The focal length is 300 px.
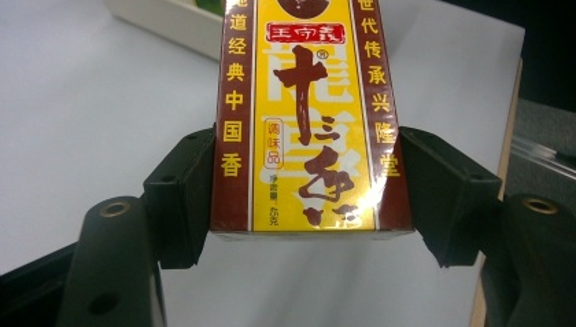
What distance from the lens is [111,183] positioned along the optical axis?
188 mm

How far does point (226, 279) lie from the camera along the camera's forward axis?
0.525 ft

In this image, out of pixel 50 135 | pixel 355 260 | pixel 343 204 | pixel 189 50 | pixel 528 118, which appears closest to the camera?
pixel 343 204

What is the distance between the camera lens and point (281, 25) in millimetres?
100

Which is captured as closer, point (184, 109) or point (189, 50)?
point (184, 109)

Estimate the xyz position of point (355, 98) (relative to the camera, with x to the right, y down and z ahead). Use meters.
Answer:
(0.021, -0.020, 0.092)

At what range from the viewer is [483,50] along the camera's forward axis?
29.2 centimetres

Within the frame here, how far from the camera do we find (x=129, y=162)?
0.198m

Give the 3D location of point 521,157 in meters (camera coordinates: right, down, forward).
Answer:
(0.867, -0.023, 1.095)

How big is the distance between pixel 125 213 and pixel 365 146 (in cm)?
6.5

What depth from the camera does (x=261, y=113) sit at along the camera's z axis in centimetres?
8.9

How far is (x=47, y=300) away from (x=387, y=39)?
313 millimetres

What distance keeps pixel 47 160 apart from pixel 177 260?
0.594ft

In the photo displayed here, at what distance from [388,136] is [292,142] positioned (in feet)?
0.095

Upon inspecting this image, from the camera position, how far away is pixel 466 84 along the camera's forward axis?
0.262 metres

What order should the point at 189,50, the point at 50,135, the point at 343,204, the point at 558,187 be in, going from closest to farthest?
the point at 343,204, the point at 50,135, the point at 189,50, the point at 558,187

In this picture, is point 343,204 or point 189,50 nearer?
point 343,204

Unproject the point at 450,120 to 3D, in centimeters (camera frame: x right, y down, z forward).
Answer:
(13.0, -3.4, 23.6)

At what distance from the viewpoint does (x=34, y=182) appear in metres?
0.186

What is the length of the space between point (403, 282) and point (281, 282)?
6.8 cm

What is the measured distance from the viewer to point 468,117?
239 millimetres

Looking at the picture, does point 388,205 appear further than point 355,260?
No

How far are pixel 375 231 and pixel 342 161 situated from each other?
0.82 inches
